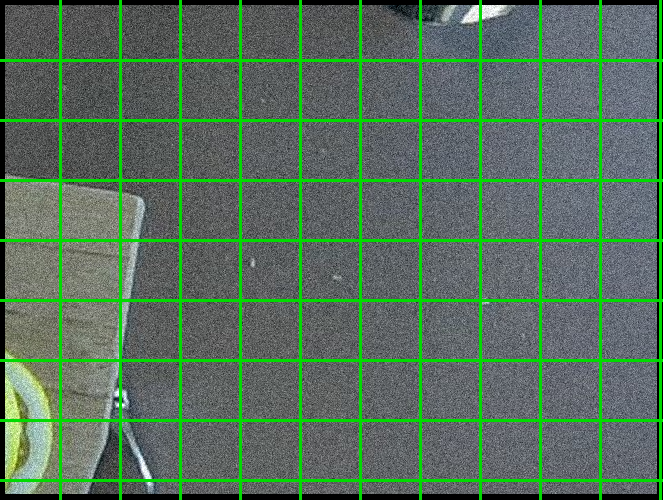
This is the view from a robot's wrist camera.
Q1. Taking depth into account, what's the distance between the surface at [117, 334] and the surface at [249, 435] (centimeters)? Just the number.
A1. 6

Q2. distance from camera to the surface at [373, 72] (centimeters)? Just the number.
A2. 33

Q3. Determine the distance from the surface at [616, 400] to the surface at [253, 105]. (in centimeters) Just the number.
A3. 16

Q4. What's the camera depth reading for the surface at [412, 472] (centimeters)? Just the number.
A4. 34

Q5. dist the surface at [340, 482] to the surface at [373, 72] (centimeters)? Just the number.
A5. 14

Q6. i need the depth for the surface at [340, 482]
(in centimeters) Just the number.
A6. 33

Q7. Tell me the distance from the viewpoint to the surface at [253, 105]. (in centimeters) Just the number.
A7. 32

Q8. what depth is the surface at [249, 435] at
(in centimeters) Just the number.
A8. 33

